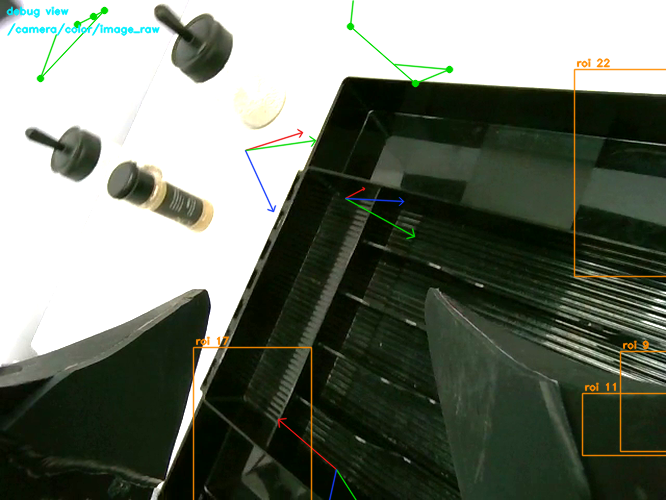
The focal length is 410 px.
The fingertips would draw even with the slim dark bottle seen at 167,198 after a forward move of 23 cm.
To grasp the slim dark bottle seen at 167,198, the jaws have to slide left.
